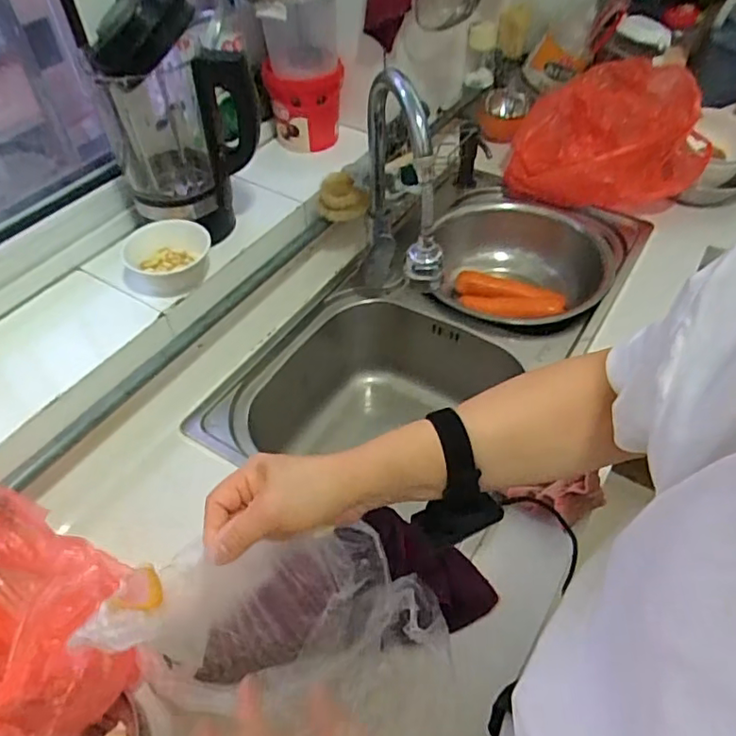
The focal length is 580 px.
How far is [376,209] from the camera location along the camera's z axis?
0.850m

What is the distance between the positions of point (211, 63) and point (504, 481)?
595mm

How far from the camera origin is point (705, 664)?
23.2 cm

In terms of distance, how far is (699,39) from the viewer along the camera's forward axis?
113.8 cm

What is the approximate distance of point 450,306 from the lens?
34.95 inches

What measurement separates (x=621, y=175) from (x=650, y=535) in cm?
82.2

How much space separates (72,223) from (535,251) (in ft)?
2.395

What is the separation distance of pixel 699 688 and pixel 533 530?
0.406m

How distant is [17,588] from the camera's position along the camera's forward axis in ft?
1.816

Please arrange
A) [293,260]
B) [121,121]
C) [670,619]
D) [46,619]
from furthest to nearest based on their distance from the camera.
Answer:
1. [293,260]
2. [121,121]
3. [46,619]
4. [670,619]

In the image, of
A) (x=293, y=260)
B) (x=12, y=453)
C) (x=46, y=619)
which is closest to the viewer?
(x=46, y=619)

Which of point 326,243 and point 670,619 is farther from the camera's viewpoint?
point 326,243

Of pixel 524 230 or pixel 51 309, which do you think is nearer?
pixel 51 309

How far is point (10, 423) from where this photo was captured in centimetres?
93.9

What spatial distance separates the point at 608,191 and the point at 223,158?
0.630 metres

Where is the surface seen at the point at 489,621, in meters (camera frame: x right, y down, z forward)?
(0.123, 0.256, 0.584)

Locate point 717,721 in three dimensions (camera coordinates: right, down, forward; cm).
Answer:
(13.0, 13.2, 21.5)

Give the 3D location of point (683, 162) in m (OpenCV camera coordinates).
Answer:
(0.534, -0.347, 0.977)

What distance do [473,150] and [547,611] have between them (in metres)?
0.757

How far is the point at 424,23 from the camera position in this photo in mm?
932

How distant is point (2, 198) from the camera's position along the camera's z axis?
88.7 centimetres

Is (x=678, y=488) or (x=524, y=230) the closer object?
(x=678, y=488)

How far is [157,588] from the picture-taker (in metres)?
0.450
